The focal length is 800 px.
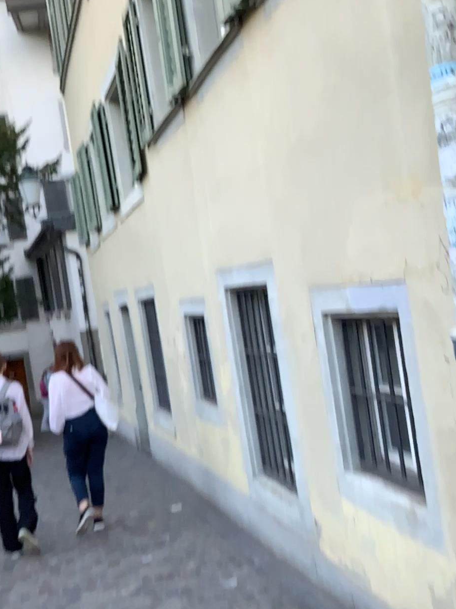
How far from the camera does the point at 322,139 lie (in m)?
3.51

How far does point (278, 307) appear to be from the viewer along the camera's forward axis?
446 cm

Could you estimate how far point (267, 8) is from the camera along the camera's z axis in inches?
154

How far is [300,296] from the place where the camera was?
4081 millimetres

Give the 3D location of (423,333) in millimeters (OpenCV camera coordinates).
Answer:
(703, 106, 2925)

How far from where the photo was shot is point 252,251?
4765 millimetres

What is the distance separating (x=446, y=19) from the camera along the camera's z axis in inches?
92.2

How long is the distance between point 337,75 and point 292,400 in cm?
186

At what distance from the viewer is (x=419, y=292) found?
9.53 ft

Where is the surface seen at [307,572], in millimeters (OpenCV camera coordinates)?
(450, 1510, 4486)

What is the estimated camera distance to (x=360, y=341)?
3.69 m

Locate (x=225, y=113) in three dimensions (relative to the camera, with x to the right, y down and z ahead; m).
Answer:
(-0.02, -1.14, 4.84)

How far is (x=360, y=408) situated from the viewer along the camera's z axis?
3.81m

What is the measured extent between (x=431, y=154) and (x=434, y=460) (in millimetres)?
1122
